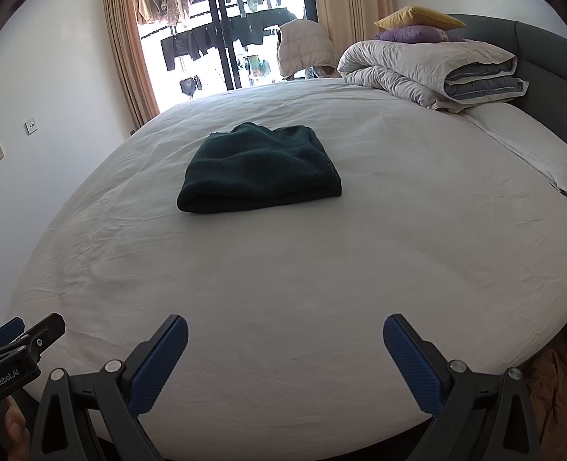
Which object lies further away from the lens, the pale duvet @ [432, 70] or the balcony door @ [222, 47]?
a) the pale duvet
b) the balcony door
b)
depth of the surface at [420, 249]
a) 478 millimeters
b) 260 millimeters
b)
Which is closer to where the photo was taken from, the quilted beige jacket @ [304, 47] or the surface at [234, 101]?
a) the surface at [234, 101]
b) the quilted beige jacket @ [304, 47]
a)
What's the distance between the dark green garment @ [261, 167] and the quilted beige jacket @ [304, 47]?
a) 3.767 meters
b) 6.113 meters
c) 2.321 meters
c)
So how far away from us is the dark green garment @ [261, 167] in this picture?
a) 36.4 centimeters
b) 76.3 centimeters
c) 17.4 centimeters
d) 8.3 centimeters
a)
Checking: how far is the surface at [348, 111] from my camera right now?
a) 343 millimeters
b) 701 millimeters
b)
